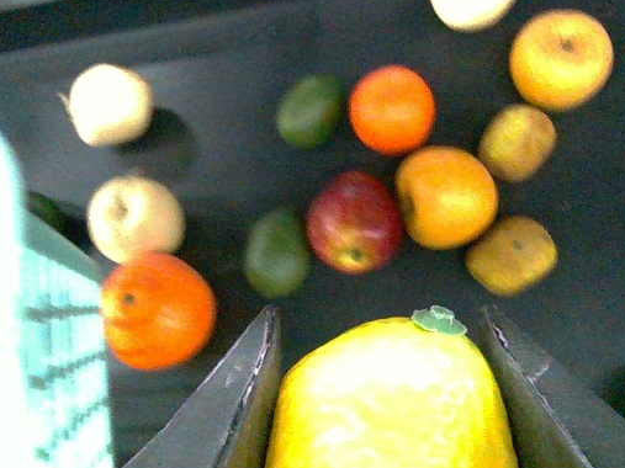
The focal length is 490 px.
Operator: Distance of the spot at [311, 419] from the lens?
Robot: About 8cm.
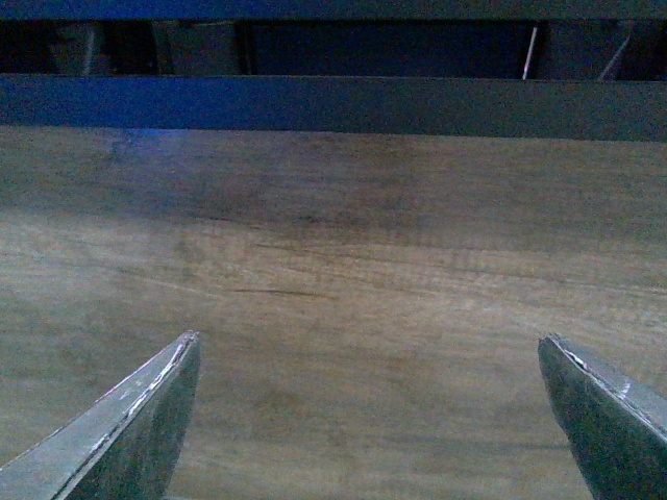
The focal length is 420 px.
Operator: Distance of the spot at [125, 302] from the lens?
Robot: About 33cm.
